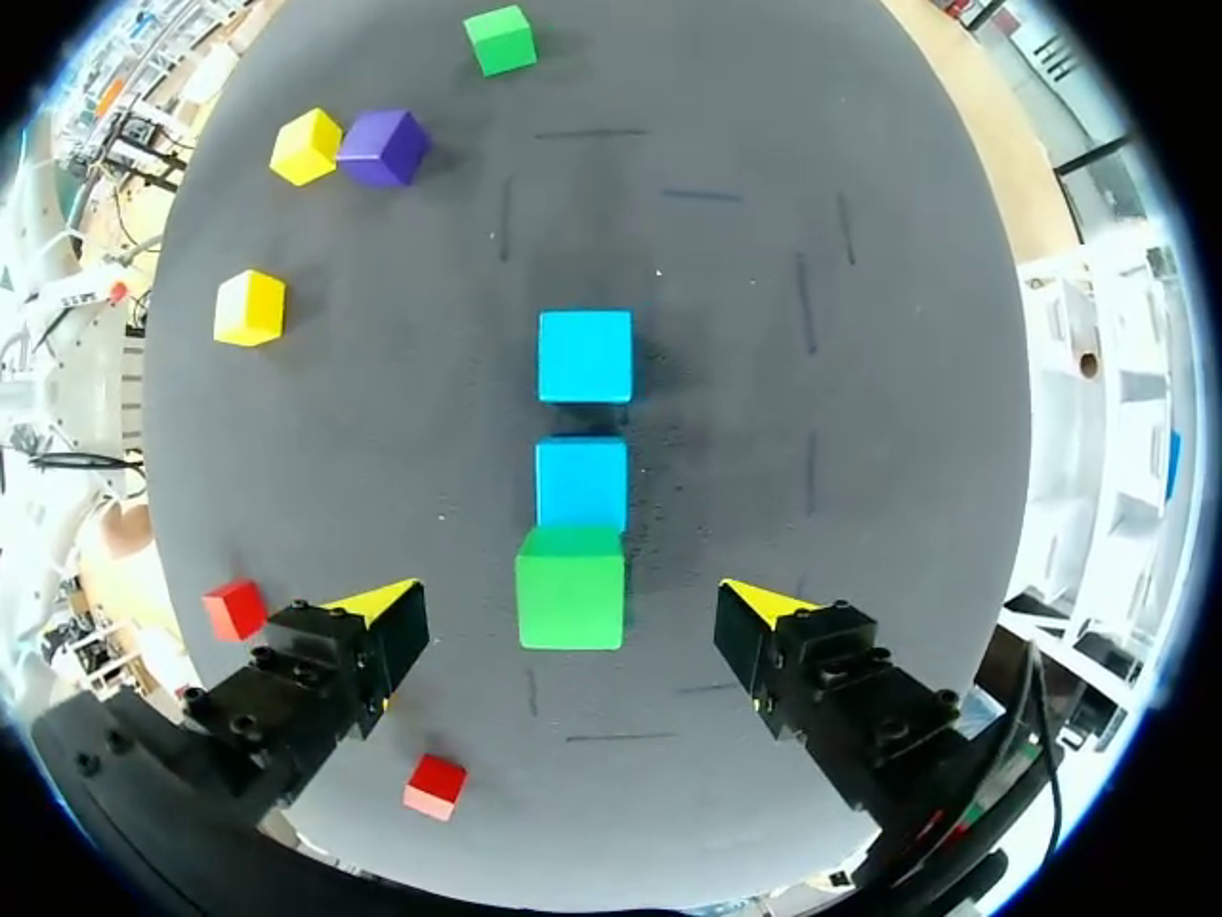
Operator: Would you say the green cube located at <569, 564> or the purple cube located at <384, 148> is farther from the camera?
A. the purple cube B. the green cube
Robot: A.
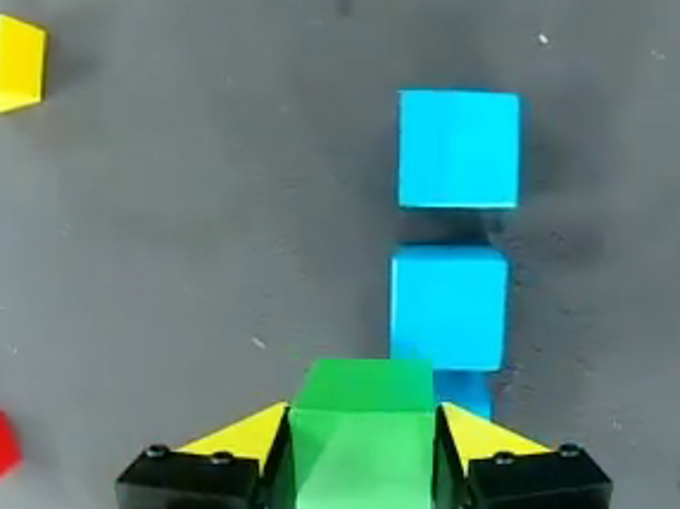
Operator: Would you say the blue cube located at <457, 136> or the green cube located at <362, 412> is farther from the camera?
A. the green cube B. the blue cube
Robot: B.
